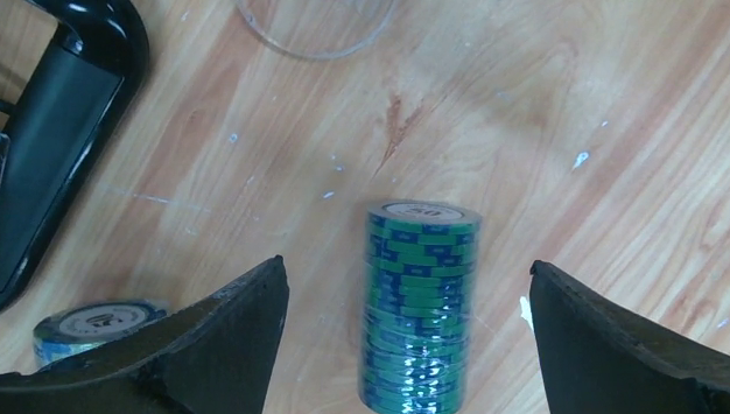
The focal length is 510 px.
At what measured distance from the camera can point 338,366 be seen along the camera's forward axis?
8.06 inches

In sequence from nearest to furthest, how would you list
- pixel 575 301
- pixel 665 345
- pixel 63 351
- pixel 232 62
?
pixel 665 345
pixel 575 301
pixel 63 351
pixel 232 62

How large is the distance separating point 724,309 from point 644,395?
158mm

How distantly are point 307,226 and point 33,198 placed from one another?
89 mm

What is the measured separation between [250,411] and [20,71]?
0.502 ft

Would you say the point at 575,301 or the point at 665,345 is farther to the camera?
the point at 575,301

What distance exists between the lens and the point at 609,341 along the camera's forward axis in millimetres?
86

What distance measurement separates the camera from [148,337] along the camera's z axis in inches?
3.57

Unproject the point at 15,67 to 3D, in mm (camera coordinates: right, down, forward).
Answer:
(-123, -49, 189)

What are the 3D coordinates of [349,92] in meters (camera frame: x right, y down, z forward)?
(-0.005, -0.042, 0.185)

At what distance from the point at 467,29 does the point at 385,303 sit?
101 millimetres

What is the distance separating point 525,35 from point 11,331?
22.7 cm

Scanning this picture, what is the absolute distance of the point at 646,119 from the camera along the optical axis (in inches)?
7.10

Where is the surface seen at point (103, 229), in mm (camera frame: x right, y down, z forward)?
(-98, 8, 199)

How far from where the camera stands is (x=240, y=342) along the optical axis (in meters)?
0.108

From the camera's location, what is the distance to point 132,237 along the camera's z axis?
199mm

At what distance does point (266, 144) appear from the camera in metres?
0.190

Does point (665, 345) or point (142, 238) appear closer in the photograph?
point (665, 345)

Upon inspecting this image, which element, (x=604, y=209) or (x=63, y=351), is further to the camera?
(x=604, y=209)

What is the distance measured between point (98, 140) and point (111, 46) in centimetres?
3.1

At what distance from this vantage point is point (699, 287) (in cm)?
19.1

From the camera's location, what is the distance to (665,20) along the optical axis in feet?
0.569

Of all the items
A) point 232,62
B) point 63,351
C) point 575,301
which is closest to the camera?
point 575,301
